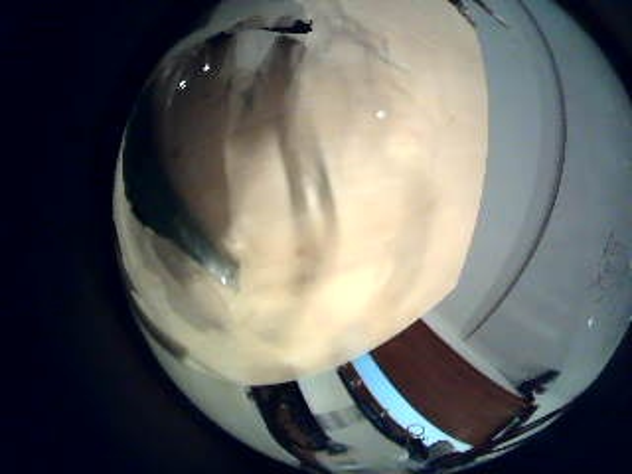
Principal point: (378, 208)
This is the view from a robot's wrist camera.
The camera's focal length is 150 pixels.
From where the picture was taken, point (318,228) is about 79 mm away.
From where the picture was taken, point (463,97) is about 110 mm away.
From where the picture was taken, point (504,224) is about 539 mm away.
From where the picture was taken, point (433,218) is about 138 mm away.
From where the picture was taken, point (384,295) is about 138 mm away.
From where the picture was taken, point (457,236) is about 188 mm away.
